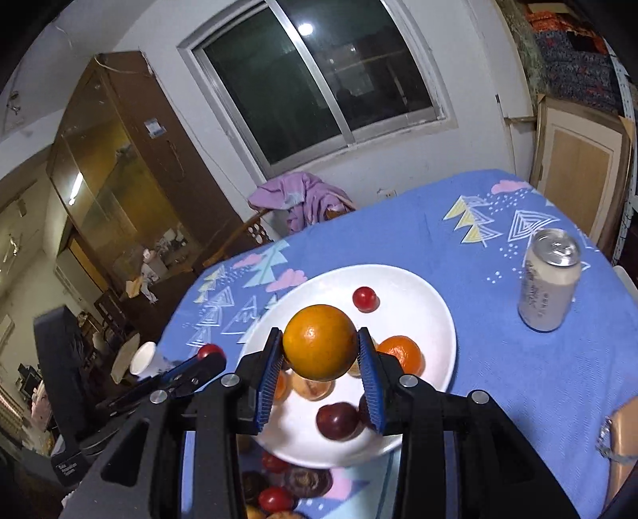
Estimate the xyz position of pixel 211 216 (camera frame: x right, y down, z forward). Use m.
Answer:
(-0.621, -0.319, 1.274)

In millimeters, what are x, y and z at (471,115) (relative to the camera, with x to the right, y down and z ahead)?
(771, -799, 884)

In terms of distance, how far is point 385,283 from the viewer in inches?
12.19

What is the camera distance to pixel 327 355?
10.2 cm

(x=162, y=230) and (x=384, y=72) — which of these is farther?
(x=162, y=230)

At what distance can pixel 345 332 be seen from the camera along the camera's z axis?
106 mm

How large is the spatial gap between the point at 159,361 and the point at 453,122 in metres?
1.47

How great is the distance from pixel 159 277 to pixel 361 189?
125.5 centimetres

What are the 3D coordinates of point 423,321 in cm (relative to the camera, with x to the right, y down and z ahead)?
(11.4, 5.4, 25.1)

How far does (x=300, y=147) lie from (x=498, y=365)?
145.4 centimetres

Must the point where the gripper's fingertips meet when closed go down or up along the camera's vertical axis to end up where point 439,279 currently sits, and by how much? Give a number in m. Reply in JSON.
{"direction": "up", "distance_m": 0.027}

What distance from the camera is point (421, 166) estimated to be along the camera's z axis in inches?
44.57

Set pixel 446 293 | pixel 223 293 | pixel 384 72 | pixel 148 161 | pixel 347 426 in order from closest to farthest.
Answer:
1. pixel 347 426
2. pixel 446 293
3. pixel 223 293
4. pixel 148 161
5. pixel 384 72

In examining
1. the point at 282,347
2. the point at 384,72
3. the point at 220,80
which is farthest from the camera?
the point at 220,80

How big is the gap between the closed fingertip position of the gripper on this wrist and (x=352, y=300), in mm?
182

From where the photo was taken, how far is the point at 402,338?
0.21 meters

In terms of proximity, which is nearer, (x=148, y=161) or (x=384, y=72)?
(x=148, y=161)

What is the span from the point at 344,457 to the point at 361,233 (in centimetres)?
37.4

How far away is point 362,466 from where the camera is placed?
17.2cm

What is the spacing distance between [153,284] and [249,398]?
1.46 m

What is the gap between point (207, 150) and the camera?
48.05 inches

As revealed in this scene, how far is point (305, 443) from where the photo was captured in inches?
7.89

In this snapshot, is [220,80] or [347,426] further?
[220,80]

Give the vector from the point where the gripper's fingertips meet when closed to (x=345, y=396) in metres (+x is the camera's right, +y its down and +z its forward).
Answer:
(0.024, 0.094, 0.105)

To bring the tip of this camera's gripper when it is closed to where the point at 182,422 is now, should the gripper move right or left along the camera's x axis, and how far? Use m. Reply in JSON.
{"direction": "left", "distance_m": 0.046}

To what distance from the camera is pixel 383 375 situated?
80 millimetres
